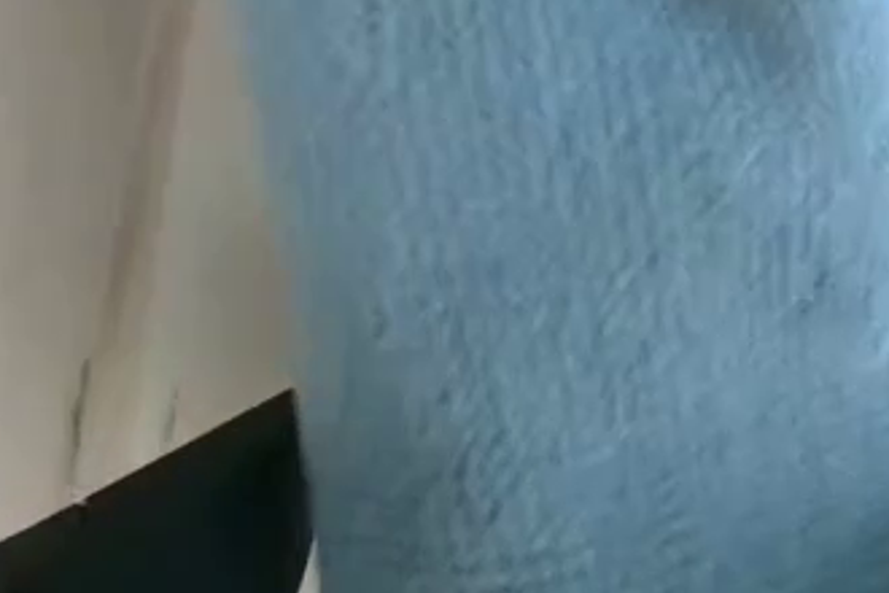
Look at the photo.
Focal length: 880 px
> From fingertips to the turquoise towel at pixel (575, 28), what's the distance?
about 5.1 centimeters
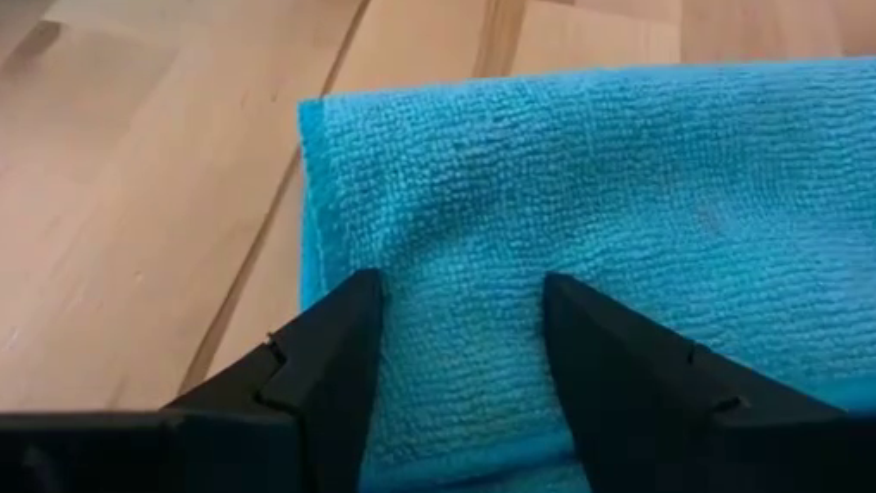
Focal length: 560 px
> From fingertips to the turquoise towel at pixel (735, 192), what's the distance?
about 7.0 centimeters
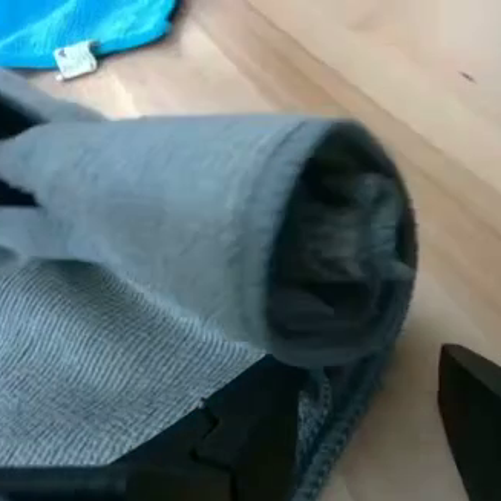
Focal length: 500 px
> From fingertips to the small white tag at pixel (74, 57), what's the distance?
about 20.3 centimeters
